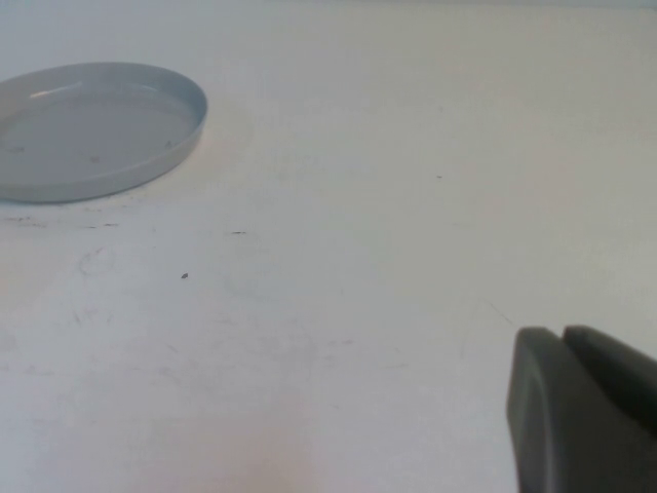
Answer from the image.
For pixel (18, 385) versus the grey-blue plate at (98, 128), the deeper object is the grey-blue plate at (98, 128).
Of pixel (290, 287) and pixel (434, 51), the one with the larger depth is pixel (434, 51).
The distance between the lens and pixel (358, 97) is 52.5 centimetres.
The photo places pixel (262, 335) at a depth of 31.3 centimetres.
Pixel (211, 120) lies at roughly 48.5 centimetres from the camera.
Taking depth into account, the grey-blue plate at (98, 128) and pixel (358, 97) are 21.1 centimetres apart.
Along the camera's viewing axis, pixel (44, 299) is 32.6 centimetres out.
